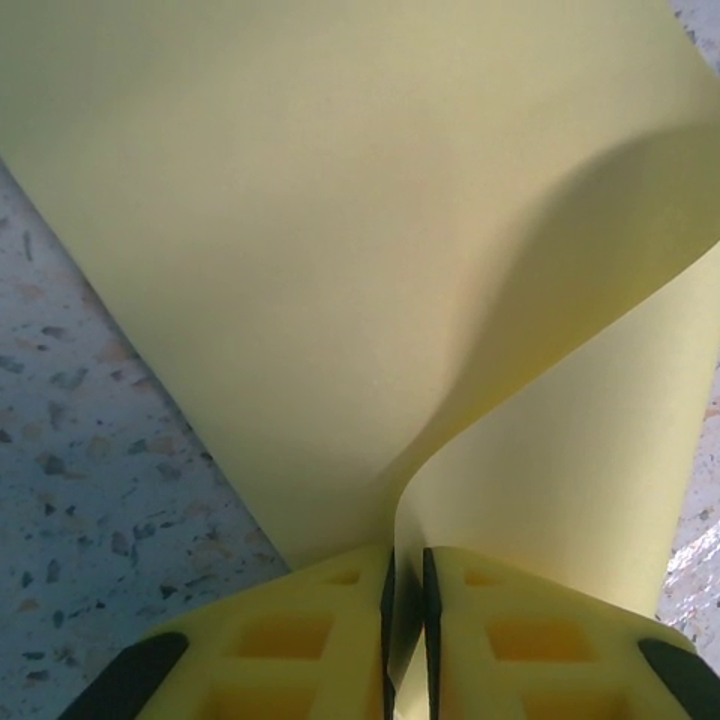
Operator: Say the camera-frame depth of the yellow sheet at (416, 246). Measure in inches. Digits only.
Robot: 3.4
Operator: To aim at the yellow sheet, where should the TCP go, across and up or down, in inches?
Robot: right 0.0 / up 1.9
